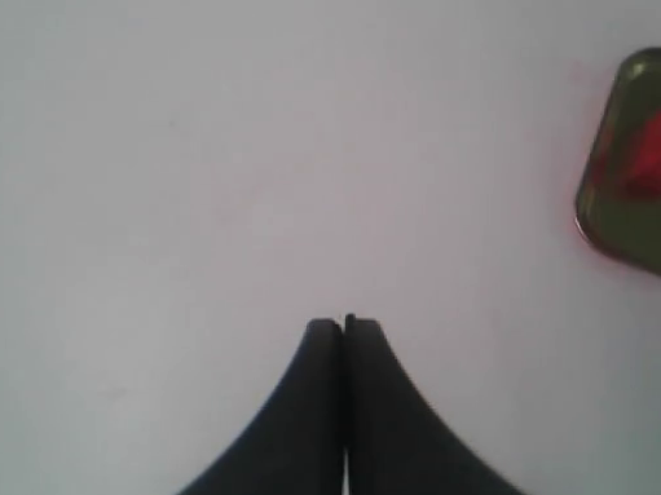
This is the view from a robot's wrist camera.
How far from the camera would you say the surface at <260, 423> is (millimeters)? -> The surface at <260, 423> sits about 83 mm away.
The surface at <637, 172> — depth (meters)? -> It's roughly 0.336 m from the lens.
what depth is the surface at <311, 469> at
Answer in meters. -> Somewhere near 0.073 m.
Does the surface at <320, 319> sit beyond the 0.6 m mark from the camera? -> No.
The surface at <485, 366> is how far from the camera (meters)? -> The depth is 0.321 m.
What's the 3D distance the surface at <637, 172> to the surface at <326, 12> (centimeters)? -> Best guess: 20.2 cm.
